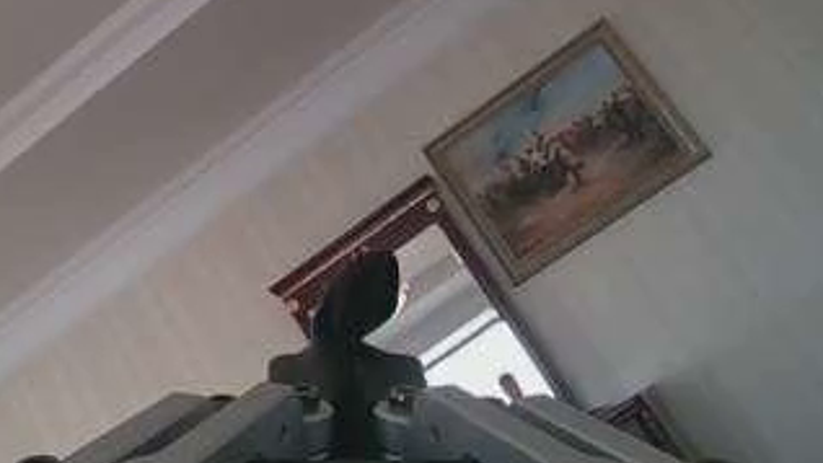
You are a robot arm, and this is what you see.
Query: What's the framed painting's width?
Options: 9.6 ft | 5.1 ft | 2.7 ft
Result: 2.7 ft
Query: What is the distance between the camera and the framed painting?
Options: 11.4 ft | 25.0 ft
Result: 11.4 ft
